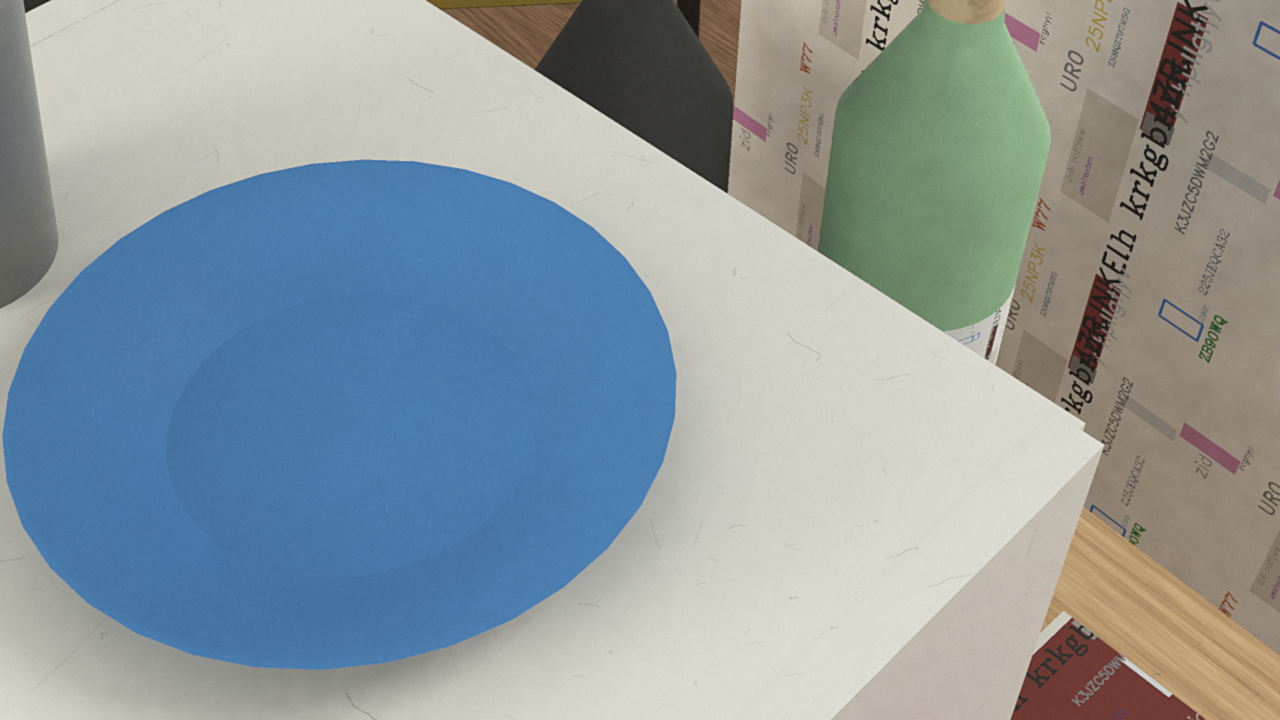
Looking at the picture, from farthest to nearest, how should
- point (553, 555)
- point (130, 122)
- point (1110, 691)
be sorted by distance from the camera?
point (1110, 691), point (130, 122), point (553, 555)

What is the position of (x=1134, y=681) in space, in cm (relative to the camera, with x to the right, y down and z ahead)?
(22.3, 14.5, 77.9)

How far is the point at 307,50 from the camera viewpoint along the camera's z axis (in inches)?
24.42

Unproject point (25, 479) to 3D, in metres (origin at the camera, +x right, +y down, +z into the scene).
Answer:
(-0.165, 0.032, 0.463)

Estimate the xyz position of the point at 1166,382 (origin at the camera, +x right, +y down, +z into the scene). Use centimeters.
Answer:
(36.6, 1.6, 119.9)

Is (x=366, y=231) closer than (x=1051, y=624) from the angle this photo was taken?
Yes

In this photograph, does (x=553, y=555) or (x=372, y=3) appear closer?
(x=553, y=555)

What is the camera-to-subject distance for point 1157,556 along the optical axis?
1.304 meters

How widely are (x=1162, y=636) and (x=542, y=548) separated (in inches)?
18.08

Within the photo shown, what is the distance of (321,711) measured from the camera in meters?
0.442

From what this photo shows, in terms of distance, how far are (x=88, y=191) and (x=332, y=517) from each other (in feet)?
0.546

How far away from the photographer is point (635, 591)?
0.468 metres

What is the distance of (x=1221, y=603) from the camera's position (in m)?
1.275

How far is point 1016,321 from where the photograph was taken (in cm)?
129.0

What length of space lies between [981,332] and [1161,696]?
186mm

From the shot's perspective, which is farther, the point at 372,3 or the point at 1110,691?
the point at 1110,691

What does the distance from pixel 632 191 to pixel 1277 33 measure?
0.564 meters

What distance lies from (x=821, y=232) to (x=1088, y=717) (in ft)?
0.807

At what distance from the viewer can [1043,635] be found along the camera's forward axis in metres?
0.794

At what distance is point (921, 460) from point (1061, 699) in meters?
0.318

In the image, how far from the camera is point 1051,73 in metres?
1.133

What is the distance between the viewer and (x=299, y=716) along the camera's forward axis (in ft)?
1.448

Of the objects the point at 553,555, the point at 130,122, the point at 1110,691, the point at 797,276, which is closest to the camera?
the point at 553,555
